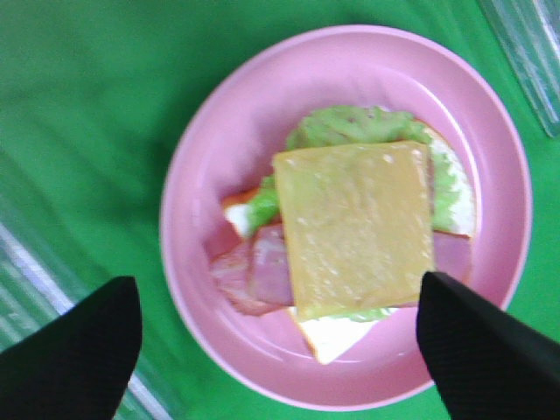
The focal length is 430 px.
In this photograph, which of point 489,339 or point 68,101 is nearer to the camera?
point 489,339

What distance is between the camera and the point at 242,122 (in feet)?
0.74

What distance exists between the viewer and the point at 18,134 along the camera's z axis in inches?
8.37

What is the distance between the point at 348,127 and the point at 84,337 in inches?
6.64

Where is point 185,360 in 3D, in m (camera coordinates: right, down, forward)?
(-0.054, 0.098, 0.252)

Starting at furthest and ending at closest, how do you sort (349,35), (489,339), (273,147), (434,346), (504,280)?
(504,280), (273,147), (349,35), (434,346), (489,339)

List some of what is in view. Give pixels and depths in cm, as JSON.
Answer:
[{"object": "cheese", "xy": [359, 227], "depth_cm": 22.7}]

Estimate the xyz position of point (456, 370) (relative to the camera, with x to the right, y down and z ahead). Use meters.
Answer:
(0.041, 0.041, 0.100)

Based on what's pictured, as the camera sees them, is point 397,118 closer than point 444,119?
Yes

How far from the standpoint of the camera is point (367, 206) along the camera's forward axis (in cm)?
22.7

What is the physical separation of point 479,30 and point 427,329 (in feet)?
0.71

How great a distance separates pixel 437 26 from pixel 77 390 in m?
0.25

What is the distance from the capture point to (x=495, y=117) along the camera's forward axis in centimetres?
24.3

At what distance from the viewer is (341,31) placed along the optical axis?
208 mm

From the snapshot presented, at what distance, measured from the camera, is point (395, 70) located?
0.24 meters

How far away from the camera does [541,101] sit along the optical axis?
0.28 meters

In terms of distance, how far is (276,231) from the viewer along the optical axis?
0.22 meters

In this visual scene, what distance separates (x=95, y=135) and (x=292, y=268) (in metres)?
0.12
